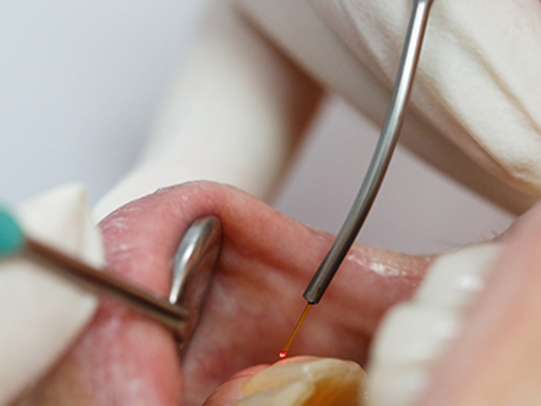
Looking at the metal probe shaft seen at x=109, y=286 and the spot at x=141, y=239, what sits nearer the lens is the metal probe shaft seen at x=109, y=286.
The range from the camera to the spot at x=514, y=23 is 19 centimeters.
The camera sees the spot at x=533, y=257 at a depth of 15 centimeters.
Along the camera's viewing axis, the spot at x=360, y=76 is 22 centimeters out.
The distance from the spot at x=360, y=76 to the metal probe shaft seen at x=109, y=286 is 8 centimeters.
